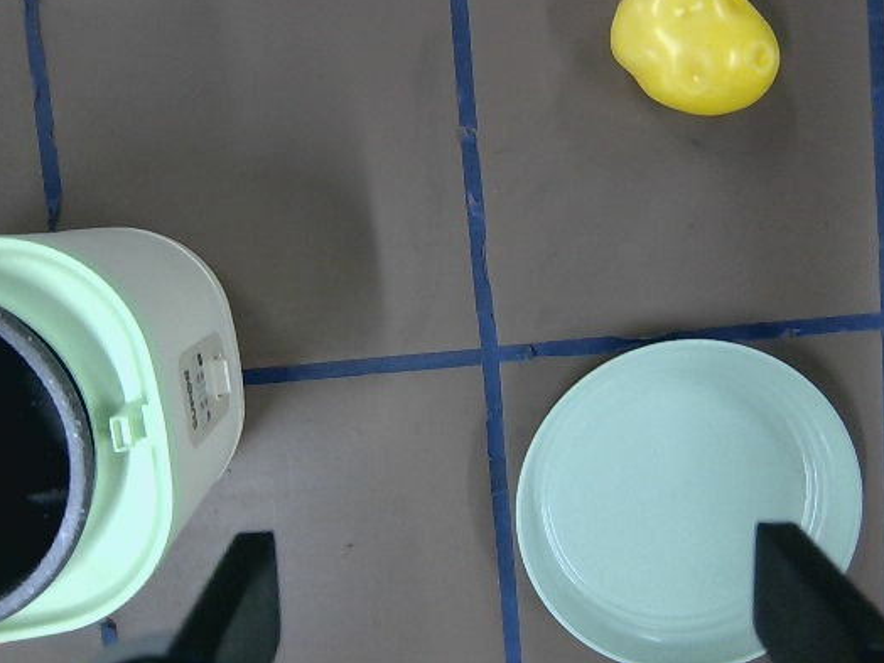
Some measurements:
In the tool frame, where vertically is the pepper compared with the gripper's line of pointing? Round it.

15 centimeters up

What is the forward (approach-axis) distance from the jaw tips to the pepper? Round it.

26 centimeters

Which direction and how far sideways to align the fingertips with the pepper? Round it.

11 centimeters to the right

